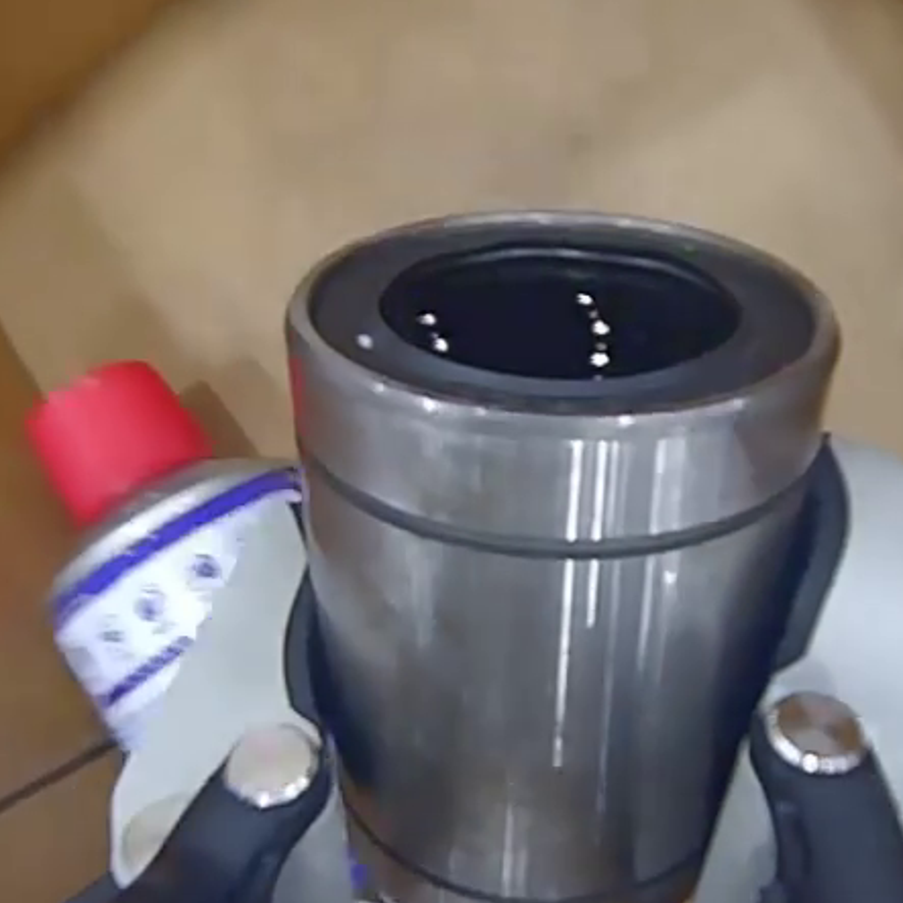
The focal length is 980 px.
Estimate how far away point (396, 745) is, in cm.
10.1
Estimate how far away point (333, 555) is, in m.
0.10
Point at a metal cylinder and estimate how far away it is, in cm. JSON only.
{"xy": [563, 575], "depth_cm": 8.4}
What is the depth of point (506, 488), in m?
0.08
